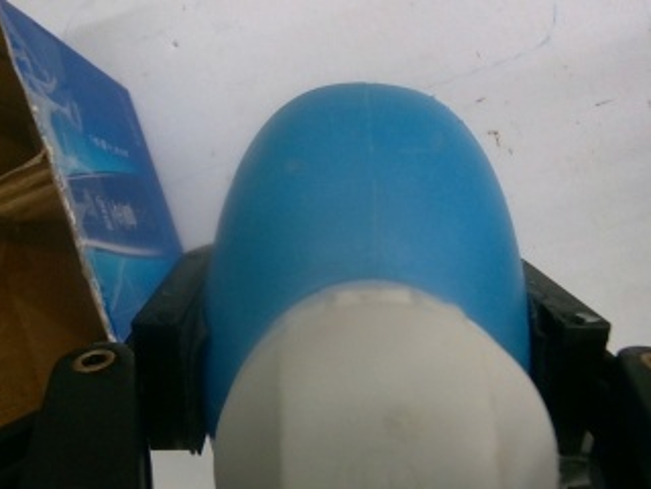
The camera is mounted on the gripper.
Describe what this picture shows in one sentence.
A black gripper holds a rounded blue plastic object with a white part at its near end, above a whitish surface with an open cardboard box to the left.
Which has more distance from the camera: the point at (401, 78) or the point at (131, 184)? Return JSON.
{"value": "point at (401, 78)"}
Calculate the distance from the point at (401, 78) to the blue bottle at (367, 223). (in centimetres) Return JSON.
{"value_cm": 35.2}
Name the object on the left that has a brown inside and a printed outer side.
An open cardboard box
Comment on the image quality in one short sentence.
The image is slightly soft and grainy, with dull, even lighting.
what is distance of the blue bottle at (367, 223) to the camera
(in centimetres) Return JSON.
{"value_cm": 7.3}
